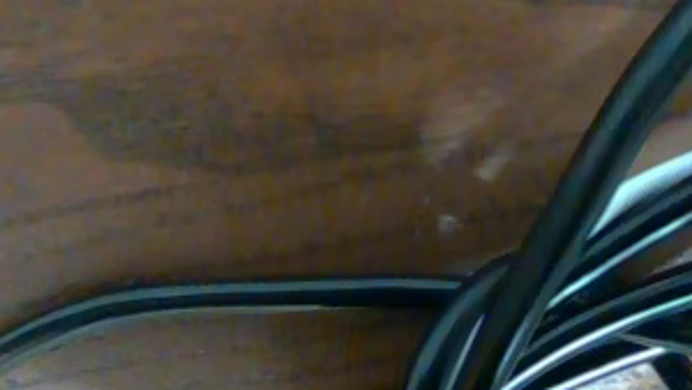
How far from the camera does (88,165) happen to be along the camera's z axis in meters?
0.087

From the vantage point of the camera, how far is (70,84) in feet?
0.277

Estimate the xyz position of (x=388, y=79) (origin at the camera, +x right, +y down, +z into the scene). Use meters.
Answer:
(0.005, -0.013, 0.085)

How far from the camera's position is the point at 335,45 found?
84 millimetres

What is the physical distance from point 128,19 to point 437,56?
0.109 feet

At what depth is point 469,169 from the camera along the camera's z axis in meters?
0.088

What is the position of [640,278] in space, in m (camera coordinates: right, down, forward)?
(0.036, 0.010, 0.088)

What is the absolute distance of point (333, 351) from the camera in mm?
95

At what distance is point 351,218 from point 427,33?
23 mm

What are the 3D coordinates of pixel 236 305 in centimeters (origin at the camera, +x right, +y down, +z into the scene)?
(-1.3, 1.3, 9.1)

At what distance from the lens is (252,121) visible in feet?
0.282

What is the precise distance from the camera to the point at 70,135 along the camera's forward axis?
86 mm

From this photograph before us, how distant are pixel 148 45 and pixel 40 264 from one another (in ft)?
0.095

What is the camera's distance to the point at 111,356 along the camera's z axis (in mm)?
94

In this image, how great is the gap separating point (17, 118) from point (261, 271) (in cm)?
3.1

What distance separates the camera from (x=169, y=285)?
9.1 centimetres

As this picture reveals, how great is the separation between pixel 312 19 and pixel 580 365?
0.051 meters
